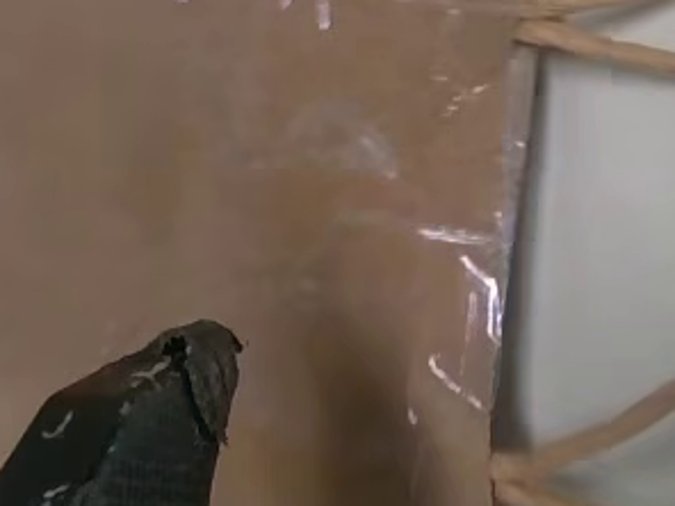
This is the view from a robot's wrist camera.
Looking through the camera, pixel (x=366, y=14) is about 13 cm away.
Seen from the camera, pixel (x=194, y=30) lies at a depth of 14 cm.
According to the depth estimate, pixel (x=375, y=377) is 12 cm from the camera.
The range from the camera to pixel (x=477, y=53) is 12 cm.
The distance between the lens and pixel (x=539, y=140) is 12 cm.
